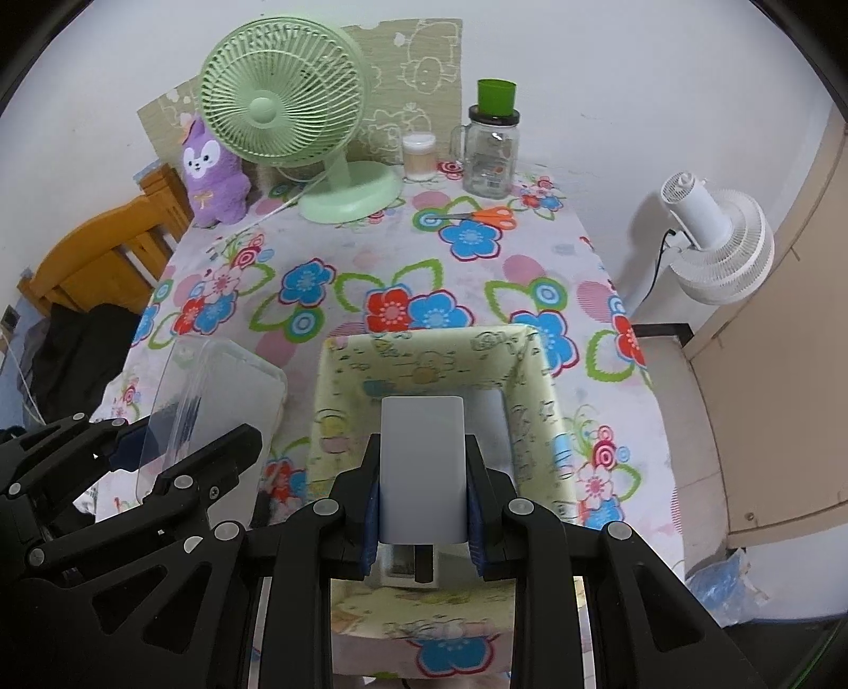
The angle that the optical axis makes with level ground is 58 deg.
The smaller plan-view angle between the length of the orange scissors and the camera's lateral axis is 6 deg.
